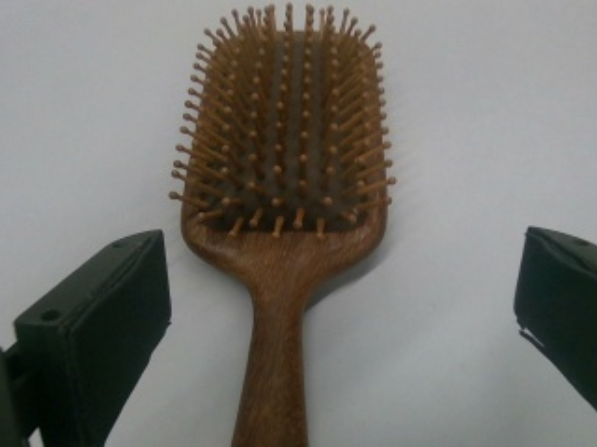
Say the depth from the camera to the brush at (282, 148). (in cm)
The range from the camera to the brush at (282, 148) is 15.5 centimeters.

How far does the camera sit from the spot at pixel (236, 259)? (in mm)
Looking through the camera, the spot at pixel (236, 259) is about 150 millimeters away.

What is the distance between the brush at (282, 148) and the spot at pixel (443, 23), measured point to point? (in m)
The Euclidean distance from the brush at (282, 148) to the spot at pixel (443, 23) measures 0.142 meters.

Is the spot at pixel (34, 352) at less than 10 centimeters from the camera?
yes

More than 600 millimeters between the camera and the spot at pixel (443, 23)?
no

